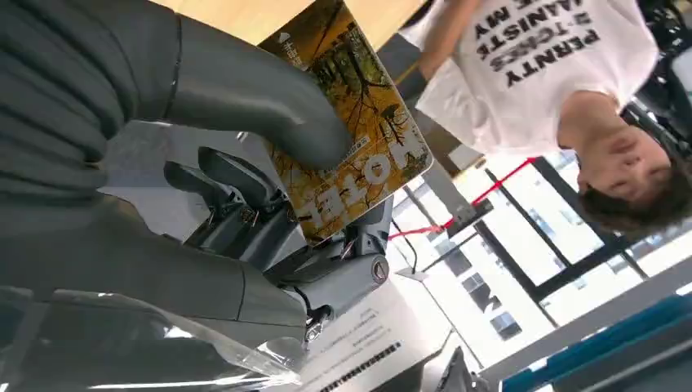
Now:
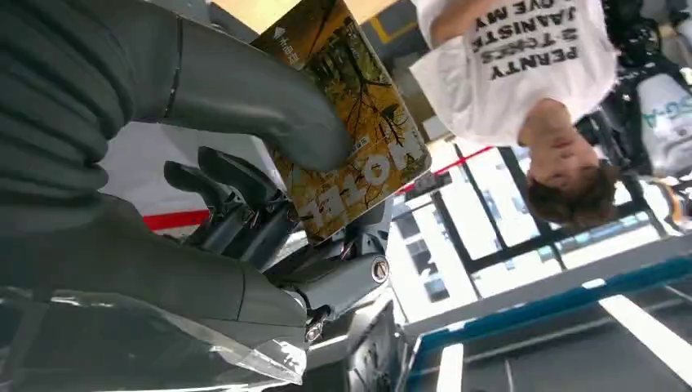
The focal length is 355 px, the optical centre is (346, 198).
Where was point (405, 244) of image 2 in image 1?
[459, 281]
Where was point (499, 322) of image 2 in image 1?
[586, 352]
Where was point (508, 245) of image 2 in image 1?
[572, 262]
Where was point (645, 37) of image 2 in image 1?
[662, 16]
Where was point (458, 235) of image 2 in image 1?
[514, 262]
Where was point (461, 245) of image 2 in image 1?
[520, 272]
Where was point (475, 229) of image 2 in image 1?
[530, 253]
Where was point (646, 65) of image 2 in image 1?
[673, 42]
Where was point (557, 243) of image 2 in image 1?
[628, 250]
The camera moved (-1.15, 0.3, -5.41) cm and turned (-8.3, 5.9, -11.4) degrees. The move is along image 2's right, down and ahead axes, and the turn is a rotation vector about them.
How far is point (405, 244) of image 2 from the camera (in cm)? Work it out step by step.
Match in image 1: (459, 281)
Lens distortion: small
Without the rotation = (459, 281) rotated by (8.3, -5.9, 11.4) degrees = (405, 243)
Parallax in y = 243 - 244 = -1 px, too small to triangulate
Depth by eye ≈ 516.2 cm
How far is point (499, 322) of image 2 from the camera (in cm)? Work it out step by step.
Match in image 1: (586, 352)
Lens distortion: small
Without the rotation = (586, 352) rotated by (8.3, -5.9, 11.4) degrees = (499, 323)
Parallax in y = 323 - 322 = 1 px, too small to triangulate
Depth by eye ≈ 352.6 cm
